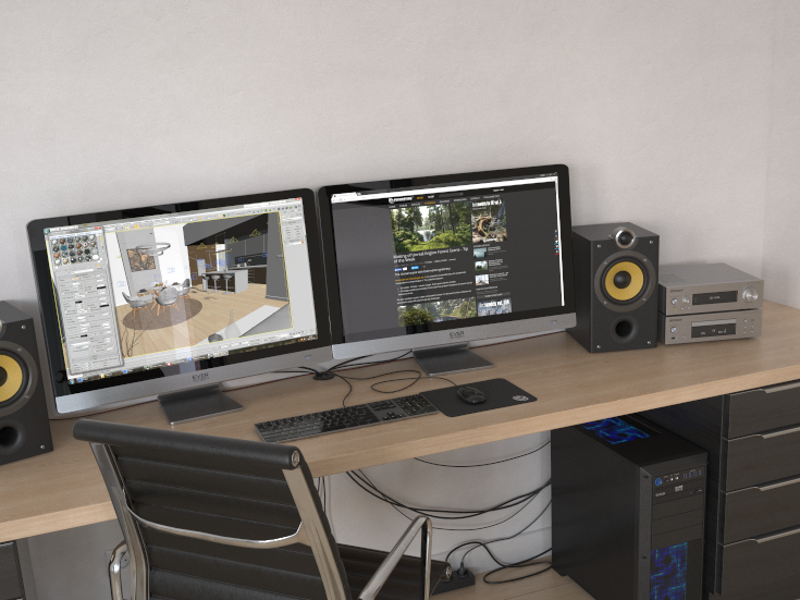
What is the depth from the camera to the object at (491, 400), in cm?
246.3
